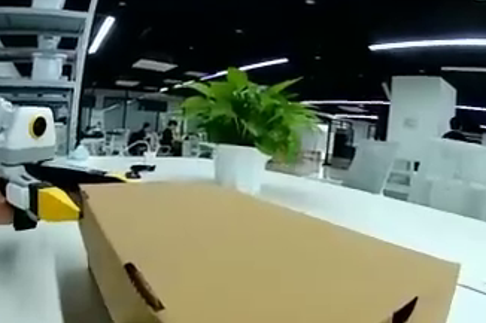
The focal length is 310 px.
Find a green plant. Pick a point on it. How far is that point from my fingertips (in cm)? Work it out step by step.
Where the fingertips would meet: pixel (280, 321), depth ≈ 12.8 cm
Green plant: pixel (236, 110), depth ≈ 78.0 cm
Forward = object depth - fingertip depth = 78.0 - 12.8 = 65.2 cm
Right of the fingertips ≈ -5.8 cm
Down from the fingertips ≈ -26.8 cm
Straight-line distance = sqrt(forward^2 + right^2 + down^2) = sqrt(65.2^2 + (-5.8)^2 + (-26.8)^2) = 70.7 cm
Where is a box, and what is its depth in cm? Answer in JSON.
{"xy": [255, 307], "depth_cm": 10.2}
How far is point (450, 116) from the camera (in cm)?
460.9
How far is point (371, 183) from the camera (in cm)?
184.4
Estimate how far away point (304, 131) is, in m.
0.845
